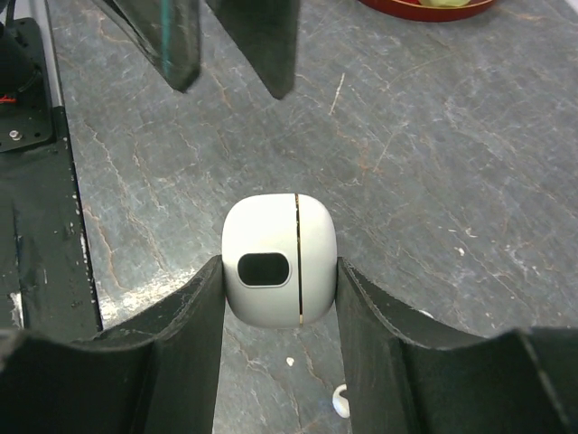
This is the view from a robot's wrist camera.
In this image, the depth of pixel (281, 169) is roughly 39 cm.
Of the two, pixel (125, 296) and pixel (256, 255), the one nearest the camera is pixel (256, 255).
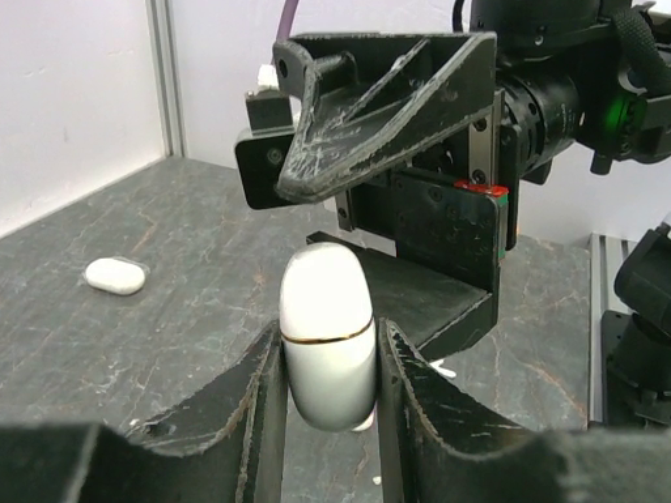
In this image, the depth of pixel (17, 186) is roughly 70 cm.
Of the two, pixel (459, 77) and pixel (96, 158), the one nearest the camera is pixel (459, 77).
